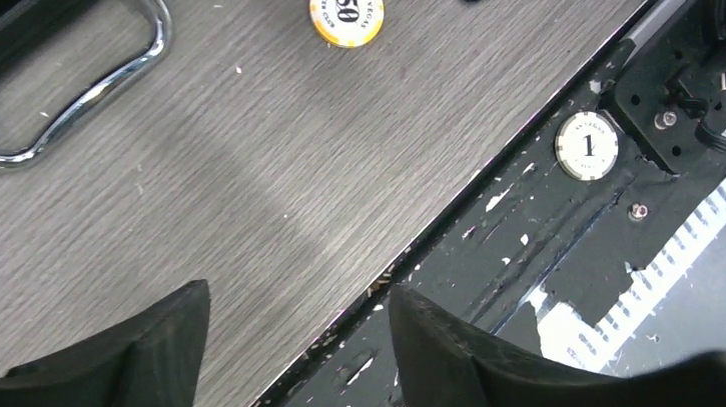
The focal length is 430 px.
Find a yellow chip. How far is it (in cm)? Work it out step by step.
Location: (353, 22)
Endpoints: (313, 24), (382, 24)
Apparent size = 382 - 313 = 69 px
True size ≈ 3.7 cm
Distance = focal length · true size / apparent size = 430 · 3.7 / 69 = 23.1 cm
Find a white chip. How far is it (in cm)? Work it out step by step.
Location: (587, 137)
Endpoints: (586, 112), (586, 180)
Apparent size = 180 - 112 = 68 px
True size ≈ 4.0 cm
Distance = focal length · true size / apparent size = 430 · 4.0 / 68 = 25.3 cm
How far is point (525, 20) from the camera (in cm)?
24.7
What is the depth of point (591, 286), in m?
0.25
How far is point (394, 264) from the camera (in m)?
0.23
